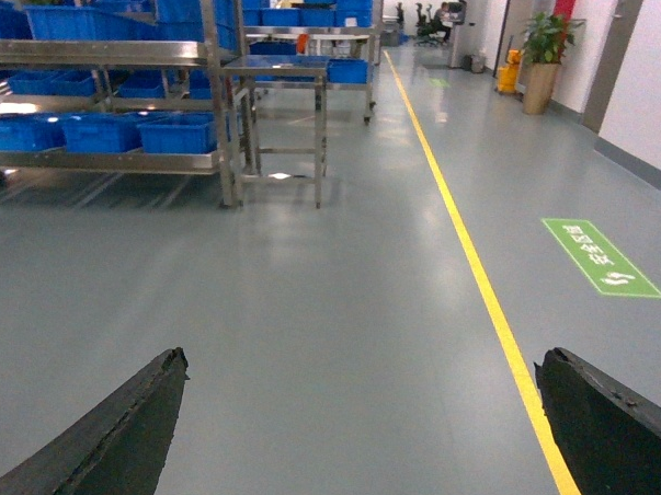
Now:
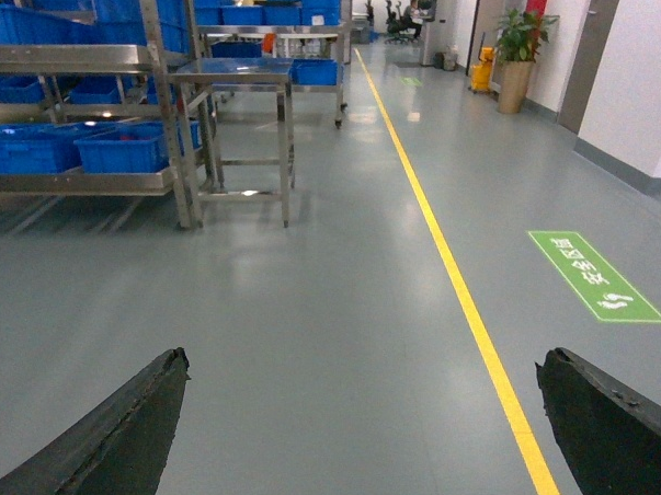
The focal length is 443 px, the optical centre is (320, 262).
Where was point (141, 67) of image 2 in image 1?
[198, 61]
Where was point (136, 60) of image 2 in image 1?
[195, 55]
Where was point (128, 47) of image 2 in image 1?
[189, 43]
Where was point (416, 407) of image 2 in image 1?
[430, 353]
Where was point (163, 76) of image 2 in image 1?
[216, 69]
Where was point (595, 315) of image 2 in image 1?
[598, 290]
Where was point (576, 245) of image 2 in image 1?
[586, 232]
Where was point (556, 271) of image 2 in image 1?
[565, 252]
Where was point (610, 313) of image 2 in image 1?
[611, 288]
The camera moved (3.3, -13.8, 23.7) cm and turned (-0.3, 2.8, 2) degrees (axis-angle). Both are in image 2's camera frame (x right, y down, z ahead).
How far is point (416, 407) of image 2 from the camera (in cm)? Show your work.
In image 1: (430, 353)
Lens distortion: small
Corrected for the turn = (430, 353) rotated by (0.3, -2.8, -2) degrees = (410, 346)
Disparity in y = 346 - 407 = -61 px
Pixels from centre = 346 - 262 = 84 px
Depth = (focal length · move down - pixels from centre · move ahead) / disparity = (443 · (-13.8) - 84 · 23.7) / (-61) = (-6113.4 - 1990.8) / (-61) = -8104.2 / (-61) = 132.9 cm
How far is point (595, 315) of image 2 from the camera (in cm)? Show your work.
In image 1: (598, 290)
Lens distortion: small
Corrected for the turn = (598, 290) rotated by (0.3, -2.8, -2) degrees = (569, 278)
Disparity in y = 278 - 315 = -37 px
Pixels from centre = 278 - 262 = 16 px
Depth = (focal length · move down - pixels from centre · move ahead) / disparity = (443 · (-13.8) - 16 · 23.7) / (-37) = (-6113.4 - 379.2) / (-37) = -6492.6 / (-37) = 175.5 cm
